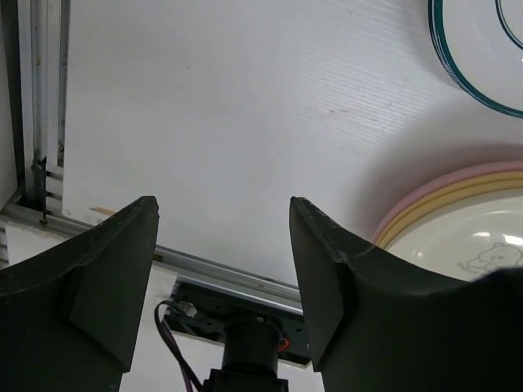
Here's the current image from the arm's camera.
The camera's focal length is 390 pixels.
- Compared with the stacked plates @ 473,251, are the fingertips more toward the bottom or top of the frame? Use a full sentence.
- The fingertips are nearer the top of the frame than the stacked plates @ 473,251.
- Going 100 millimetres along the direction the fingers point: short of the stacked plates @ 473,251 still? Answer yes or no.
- No.
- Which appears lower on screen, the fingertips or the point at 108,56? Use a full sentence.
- In the image, the fingertips appear lower than the point at 108,56.
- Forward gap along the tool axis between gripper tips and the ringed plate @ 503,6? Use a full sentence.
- The forward offset of the ringed plate @ 503,6 from the gripper's fingertips along the gripper's pointing direction is 129 millimetres.
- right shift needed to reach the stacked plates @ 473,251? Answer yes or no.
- Yes.
